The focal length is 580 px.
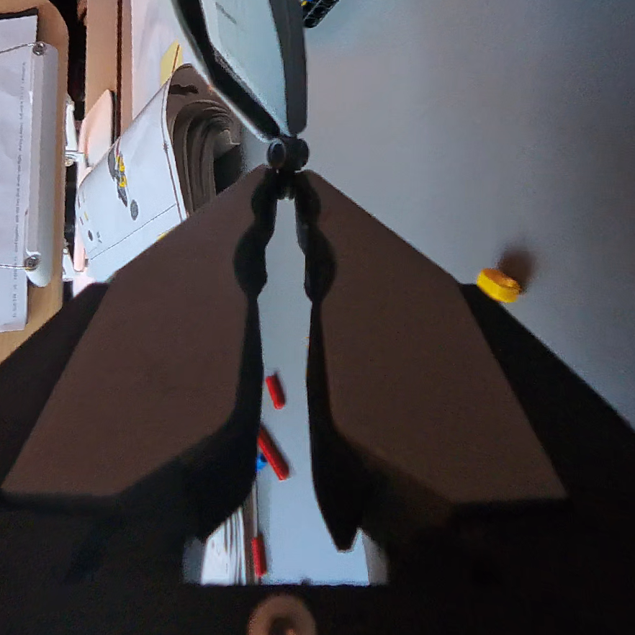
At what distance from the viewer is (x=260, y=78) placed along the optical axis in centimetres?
11.9

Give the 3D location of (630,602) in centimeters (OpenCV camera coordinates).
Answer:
(3.0, 2.6, 6.2)

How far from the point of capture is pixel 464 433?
7.6 centimetres

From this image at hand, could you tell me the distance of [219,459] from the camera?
0.239 ft

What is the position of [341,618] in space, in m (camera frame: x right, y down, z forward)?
(0.002, 0.025, 0.056)

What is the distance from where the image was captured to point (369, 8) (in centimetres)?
20.2

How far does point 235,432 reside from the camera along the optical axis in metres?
0.07

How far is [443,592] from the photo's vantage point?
5.8 cm

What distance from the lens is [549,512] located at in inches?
2.72

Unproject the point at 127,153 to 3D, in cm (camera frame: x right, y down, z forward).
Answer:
(-11.2, -9.9, 32.3)

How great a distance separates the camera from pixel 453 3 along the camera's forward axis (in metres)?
0.17

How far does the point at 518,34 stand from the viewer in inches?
5.92
